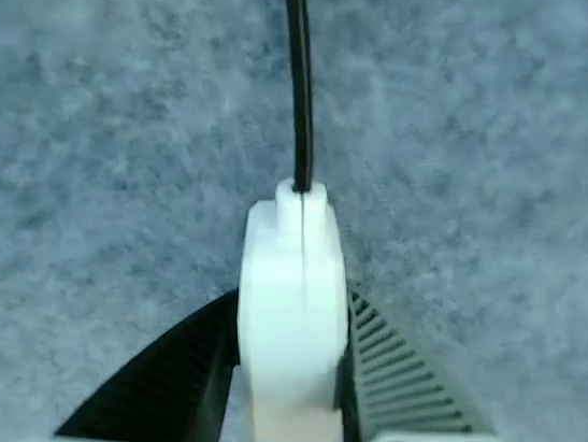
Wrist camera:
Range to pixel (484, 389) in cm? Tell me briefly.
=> 14.4 centimetres.
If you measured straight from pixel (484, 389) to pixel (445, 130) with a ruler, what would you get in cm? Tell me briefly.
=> I'd say 8.7 centimetres.
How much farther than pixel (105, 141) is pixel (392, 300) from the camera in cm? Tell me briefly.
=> Close to 2.6 centimetres.
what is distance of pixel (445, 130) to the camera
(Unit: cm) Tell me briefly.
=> Approximately 9.4 centimetres.
